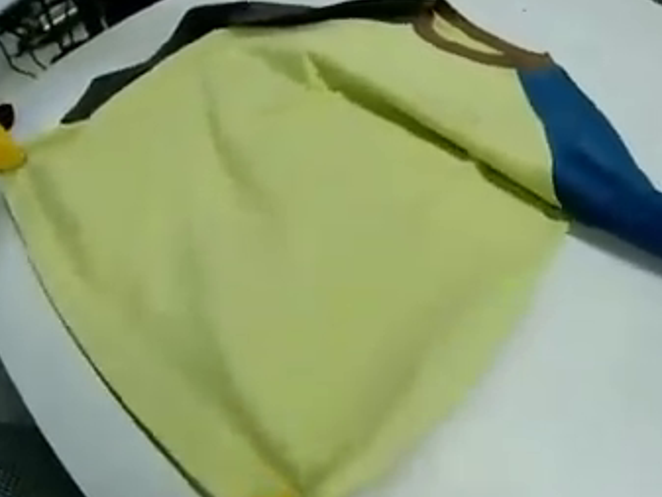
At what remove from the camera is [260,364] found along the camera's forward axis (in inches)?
6.08

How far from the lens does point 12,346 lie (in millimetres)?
177

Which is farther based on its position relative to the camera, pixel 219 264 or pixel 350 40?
pixel 350 40

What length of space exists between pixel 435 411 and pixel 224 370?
0.083m

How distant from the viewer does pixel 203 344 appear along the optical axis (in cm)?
16.2

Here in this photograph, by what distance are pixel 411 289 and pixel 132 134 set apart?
0.721 ft

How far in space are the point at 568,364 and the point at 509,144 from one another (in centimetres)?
13.0

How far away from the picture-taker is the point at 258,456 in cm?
13.6

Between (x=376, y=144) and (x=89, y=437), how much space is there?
0.706 ft

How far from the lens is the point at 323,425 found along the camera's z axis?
139 millimetres

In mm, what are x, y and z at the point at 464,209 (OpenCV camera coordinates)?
(68, -21, 205)

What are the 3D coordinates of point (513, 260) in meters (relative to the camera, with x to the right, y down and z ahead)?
(0.087, 0.003, 0.184)

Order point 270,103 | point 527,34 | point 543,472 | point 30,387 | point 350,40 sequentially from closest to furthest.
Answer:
point 543,472 < point 30,387 < point 270,103 < point 350,40 < point 527,34

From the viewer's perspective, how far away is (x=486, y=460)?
13.4 centimetres

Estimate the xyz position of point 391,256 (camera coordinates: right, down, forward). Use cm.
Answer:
(2.7, 0.3, 18.5)

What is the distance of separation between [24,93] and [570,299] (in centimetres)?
60.7

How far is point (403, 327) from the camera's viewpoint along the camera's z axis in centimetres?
16.3

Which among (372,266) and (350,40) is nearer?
(372,266)

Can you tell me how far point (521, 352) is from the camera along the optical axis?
0.523ft

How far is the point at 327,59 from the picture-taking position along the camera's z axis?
11.04 inches

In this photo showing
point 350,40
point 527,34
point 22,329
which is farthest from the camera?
point 527,34

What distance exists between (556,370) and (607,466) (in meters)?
0.049

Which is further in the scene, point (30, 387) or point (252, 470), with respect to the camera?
point (30, 387)
